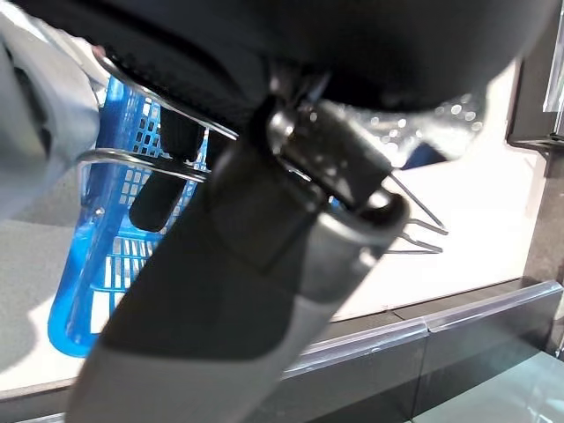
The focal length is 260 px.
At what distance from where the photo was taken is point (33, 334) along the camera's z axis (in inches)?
19.12

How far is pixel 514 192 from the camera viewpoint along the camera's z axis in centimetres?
105.0

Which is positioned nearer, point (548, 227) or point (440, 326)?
point (440, 326)

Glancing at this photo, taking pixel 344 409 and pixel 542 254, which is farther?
pixel 542 254

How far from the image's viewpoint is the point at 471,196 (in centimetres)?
94.1

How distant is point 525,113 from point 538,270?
2.376ft

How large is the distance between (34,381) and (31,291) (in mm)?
184

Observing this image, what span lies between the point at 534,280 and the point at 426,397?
2.627ft

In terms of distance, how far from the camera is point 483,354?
916mm

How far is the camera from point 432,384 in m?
0.822

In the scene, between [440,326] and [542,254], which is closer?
[440,326]

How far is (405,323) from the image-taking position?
0.763 meters

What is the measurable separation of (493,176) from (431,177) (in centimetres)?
33.2

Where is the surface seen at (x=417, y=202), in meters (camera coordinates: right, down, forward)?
(0.413, -0.075, 0.817)

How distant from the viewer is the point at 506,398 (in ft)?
2.928

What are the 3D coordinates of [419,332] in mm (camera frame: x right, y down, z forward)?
(384, 297, 745)

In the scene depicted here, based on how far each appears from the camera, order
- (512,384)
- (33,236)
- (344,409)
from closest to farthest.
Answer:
(33,236), (344,409), (512,384)

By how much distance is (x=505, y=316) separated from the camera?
0.919 meters

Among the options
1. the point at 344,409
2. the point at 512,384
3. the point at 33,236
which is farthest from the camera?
the point at 512,384

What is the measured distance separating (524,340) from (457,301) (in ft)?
1.222

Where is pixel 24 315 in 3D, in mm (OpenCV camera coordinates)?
(-463, 160, 474)

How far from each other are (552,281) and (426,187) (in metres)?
0.822

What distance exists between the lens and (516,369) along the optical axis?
3.385 feet
